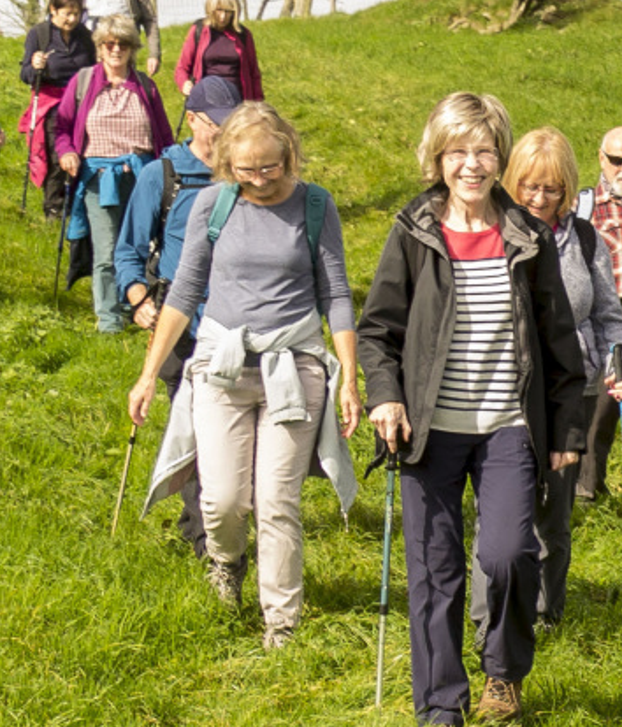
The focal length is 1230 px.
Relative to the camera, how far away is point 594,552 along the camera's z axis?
691 centimetres

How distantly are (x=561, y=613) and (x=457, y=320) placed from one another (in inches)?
80.9

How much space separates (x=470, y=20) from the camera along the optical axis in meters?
23.4

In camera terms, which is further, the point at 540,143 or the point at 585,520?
the point at 585,520

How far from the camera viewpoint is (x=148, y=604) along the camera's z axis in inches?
207

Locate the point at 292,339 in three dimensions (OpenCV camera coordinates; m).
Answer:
(-0.08, -0.10, 5.06)

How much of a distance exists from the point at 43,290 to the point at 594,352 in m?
6.11

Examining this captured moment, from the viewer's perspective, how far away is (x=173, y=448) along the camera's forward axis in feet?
17.4

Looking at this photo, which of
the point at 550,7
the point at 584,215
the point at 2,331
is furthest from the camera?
the point at 550,7

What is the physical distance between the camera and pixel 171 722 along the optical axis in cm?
444

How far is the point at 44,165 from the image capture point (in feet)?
37.6

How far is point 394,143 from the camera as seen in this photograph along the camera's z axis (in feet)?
54.3

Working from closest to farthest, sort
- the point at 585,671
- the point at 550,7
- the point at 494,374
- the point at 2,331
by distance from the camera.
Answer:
the point at 494,374 < the point at 585,671 < the point at 2,331 < the point at 550,7

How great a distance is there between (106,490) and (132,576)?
134 centimetres

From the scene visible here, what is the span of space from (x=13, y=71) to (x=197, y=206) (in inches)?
575

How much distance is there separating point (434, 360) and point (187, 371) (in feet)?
4.71

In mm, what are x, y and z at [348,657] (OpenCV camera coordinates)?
(159, 1235, 5162)

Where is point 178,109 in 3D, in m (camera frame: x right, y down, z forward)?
(-1.84, -3.53, 17.20)

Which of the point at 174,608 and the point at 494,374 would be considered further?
the point at 174,608

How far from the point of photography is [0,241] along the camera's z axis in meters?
11.8

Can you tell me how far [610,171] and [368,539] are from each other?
2.57 meters

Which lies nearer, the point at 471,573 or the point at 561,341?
the point at 561,341

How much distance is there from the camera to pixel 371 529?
682cm
